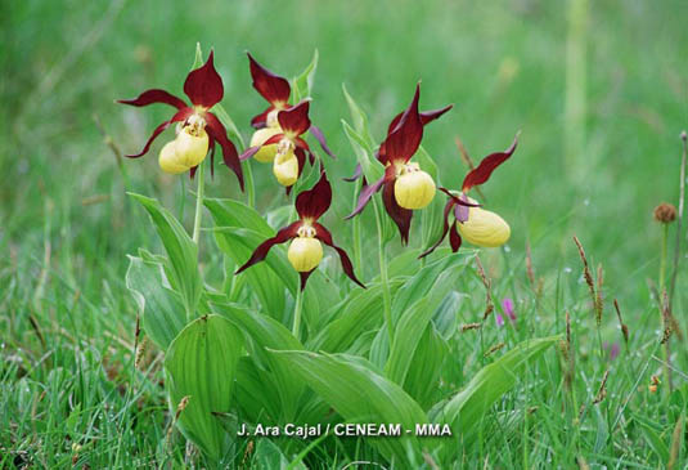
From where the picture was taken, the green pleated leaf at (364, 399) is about 621 mm away.
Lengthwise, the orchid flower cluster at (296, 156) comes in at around 231 mm.
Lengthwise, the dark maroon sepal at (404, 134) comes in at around 44 mm.
